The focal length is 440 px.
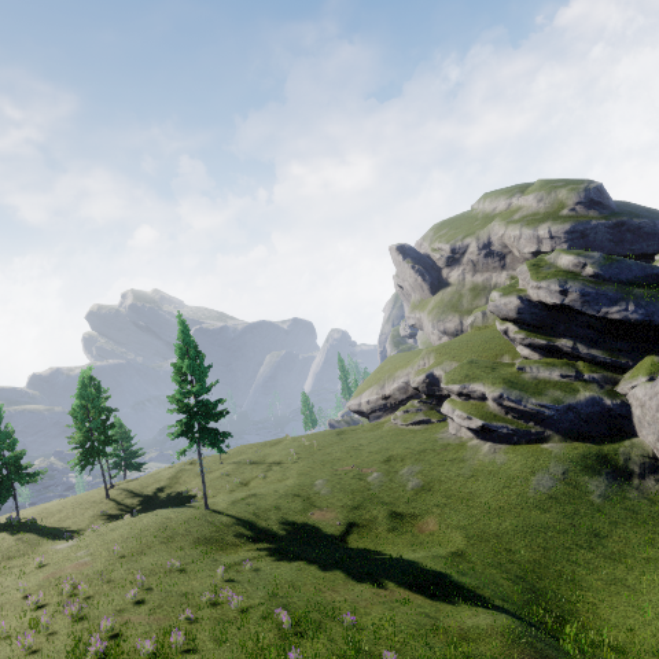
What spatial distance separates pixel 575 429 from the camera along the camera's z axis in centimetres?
3668

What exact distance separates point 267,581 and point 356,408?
42036 millimetres

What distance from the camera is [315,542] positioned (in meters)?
28.7

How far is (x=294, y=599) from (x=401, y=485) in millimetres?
16536

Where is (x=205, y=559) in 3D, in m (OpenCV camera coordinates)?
(-7.42, 13.62, 25.88)

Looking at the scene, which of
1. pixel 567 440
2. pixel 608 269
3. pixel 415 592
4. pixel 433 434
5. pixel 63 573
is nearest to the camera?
pixel 415 592

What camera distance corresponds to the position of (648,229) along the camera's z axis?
58571 millimetres

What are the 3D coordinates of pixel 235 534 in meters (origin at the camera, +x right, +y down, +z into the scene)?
(-6.49, 14.00, 29.90)

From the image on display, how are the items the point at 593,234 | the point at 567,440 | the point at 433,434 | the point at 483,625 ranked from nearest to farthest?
the point at 483,625
the point at 567,440
the point at 433,434
the point at 593,234

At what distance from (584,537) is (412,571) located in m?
11.4

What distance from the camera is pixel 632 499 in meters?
30.4

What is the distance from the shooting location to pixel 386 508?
108ft

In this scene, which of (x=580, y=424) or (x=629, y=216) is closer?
(x=580, y=424)

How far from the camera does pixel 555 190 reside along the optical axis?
218ft

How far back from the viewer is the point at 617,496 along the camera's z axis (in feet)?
101

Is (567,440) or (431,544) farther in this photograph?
(567,440)

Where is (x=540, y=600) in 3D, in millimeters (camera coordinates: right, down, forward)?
(10436, 13529, 22790)

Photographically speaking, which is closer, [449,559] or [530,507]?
[449,559]

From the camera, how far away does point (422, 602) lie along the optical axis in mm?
21760

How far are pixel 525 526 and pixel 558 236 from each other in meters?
43.1

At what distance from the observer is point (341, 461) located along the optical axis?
42.3 meters

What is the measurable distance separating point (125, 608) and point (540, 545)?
2345 centimetres

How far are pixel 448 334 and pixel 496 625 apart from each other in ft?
171
